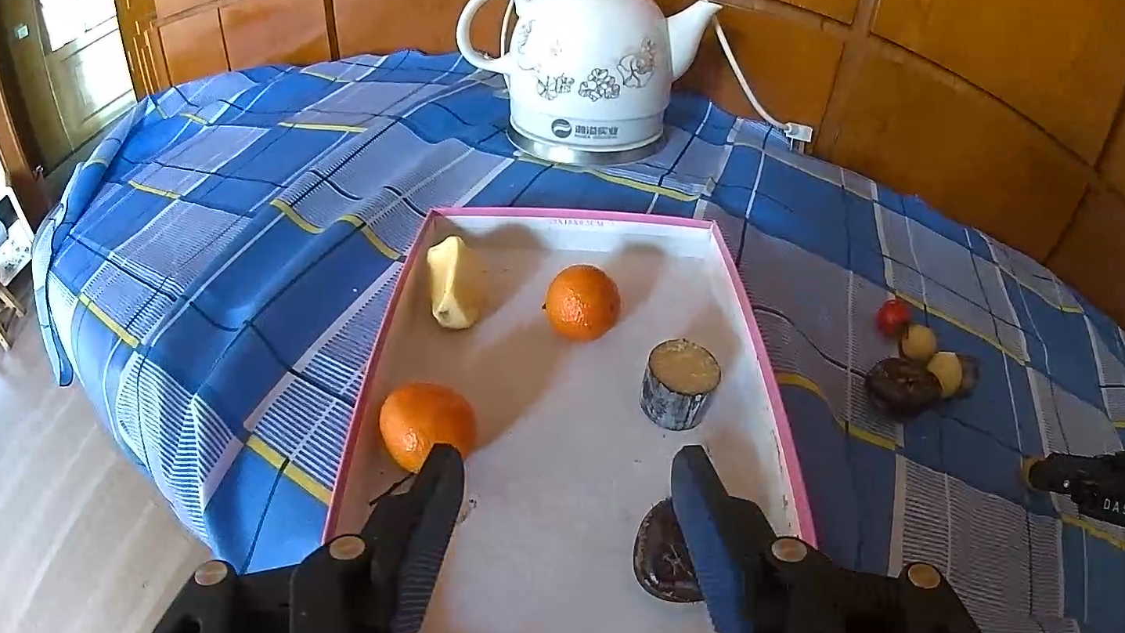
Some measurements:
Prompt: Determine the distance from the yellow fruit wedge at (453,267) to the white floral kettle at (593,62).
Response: 22 centimetres

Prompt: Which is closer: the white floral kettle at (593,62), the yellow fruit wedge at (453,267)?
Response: The yellow fruit wedge

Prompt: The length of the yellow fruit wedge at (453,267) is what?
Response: 5 centimetres

